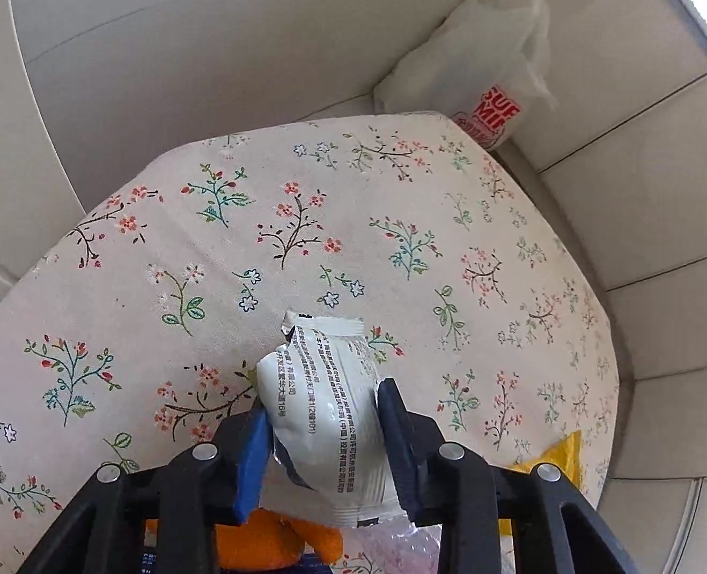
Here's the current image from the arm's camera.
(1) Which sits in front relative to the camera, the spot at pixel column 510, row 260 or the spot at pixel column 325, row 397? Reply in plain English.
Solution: That would be the spot at pixel column 325, row 397.
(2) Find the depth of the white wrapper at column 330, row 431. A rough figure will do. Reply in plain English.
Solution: Roughly 10 cm from the viewpoint.
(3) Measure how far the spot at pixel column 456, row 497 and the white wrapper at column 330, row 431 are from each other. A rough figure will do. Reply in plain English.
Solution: Roughly 5 cm in a straight line.
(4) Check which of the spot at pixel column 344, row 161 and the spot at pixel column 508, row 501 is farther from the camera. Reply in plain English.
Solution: Probably the spot at pixel column 344, row 161.
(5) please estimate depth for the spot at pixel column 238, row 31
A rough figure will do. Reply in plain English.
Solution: Roughly 24 cm.
